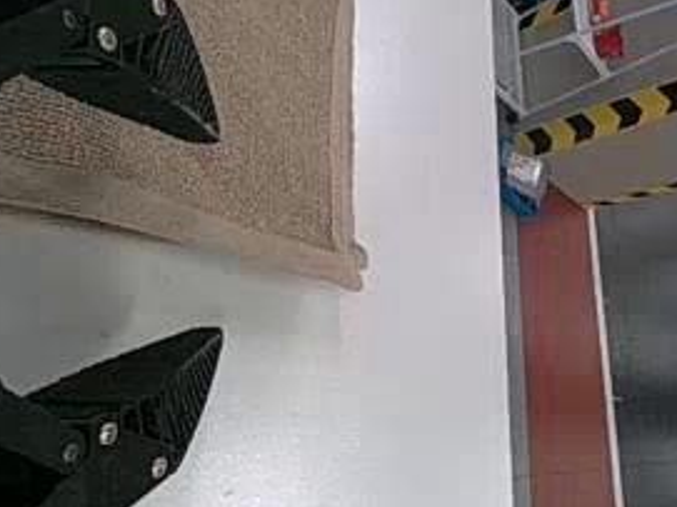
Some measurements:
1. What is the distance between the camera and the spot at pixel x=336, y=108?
The camera is 29.0 centimetres from the spot at pixel x=336, y=108.
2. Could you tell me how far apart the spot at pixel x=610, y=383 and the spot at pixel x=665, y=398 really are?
Approximately 104.3 centimetres.
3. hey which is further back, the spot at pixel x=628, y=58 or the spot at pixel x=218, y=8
The spot at pixel x=628, y=58 sits farther back.
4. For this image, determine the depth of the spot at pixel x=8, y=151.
It's about 18.0 centimetres away.
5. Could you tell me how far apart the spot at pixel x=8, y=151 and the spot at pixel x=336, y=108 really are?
Around 15.5 centimetres, point to point.
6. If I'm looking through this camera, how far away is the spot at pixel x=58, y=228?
Somewhere near 20.2 centimetres.
